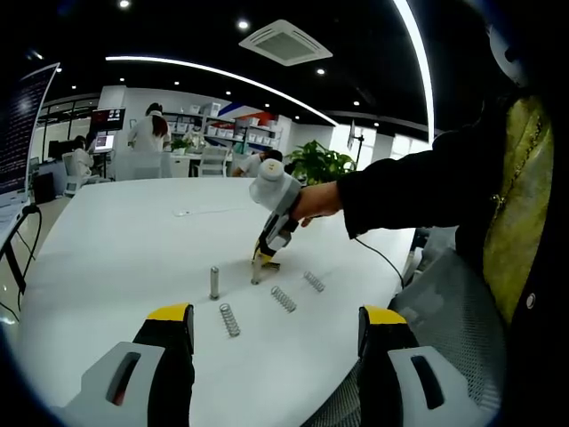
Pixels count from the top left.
From where the camera stands, is the surface at <142, 108> or the surface at <213, 260> closer? -> The surface at <213, 260>
Is the surface at <154, 115> nearer than 300 centimetres to the camera or not? True or false? -> True
How far back from the lens is the surface at <159, 294>? -> 23.7 centimetres
i need the depth for the surface at <233, 268> -> 35.6 centimetres
What distance separates the surface at <142, 108> from the surface at <212, 190>? -> 514.4 centimetres
How much farther from the viewer is the surface at <212, 190> than the surface at <333, 374>? -> 69.9 centimetres
How far off is the surface at <333, 374> from the surface at <233, 268>? -> 26.3 centimetres
